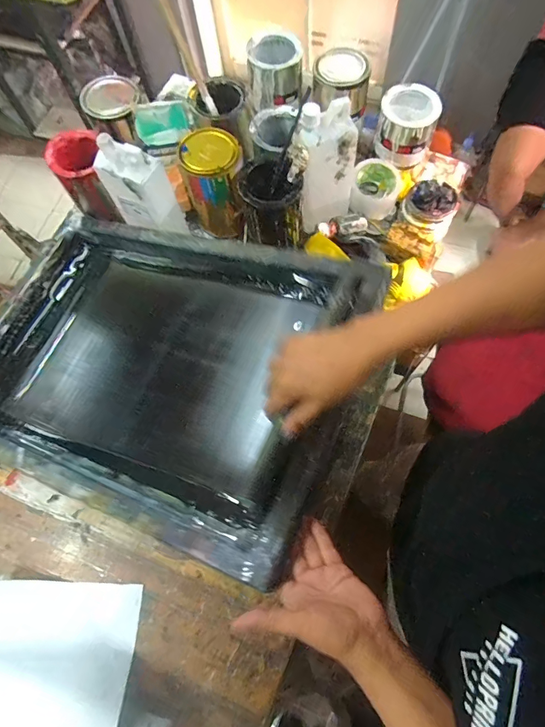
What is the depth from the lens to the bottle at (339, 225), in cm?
74.2
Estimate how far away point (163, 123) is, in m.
0.685
